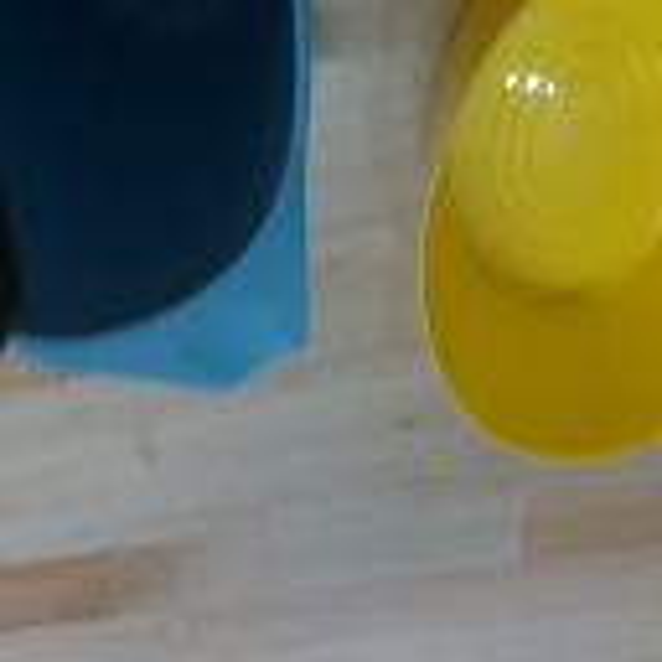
<question>The point at (416, 530) vs the cup located at (157, 193): is the first one farther from the camera?</question>
<answer>Yes</answer>
<question>Is the point at (302, 359) less than 15 cm away from where the picture was taken?</question>
<answer>No</answer>
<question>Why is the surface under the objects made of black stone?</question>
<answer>It isn't black stone; the surface is light-coloured and looks like wood.</answer>
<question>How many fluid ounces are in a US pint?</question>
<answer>16 fluid ounces</answer>
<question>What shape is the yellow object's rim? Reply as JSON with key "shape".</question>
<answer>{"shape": "rounded"}</answer>
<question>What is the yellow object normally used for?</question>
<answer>holding food or drink</answer>
